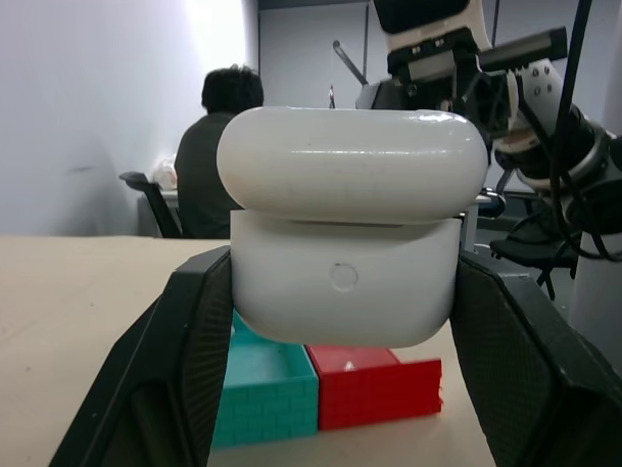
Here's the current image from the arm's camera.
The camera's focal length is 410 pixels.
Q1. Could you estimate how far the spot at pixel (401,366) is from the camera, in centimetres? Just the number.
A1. 22.8

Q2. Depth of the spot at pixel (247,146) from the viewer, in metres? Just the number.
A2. 0.080

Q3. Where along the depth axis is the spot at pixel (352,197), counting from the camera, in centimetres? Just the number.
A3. 7.7

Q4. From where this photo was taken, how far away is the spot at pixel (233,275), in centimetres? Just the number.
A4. 9.4

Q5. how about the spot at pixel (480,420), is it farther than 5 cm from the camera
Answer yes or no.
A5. yes

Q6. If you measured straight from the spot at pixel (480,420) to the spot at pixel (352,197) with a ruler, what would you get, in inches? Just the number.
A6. 2.0

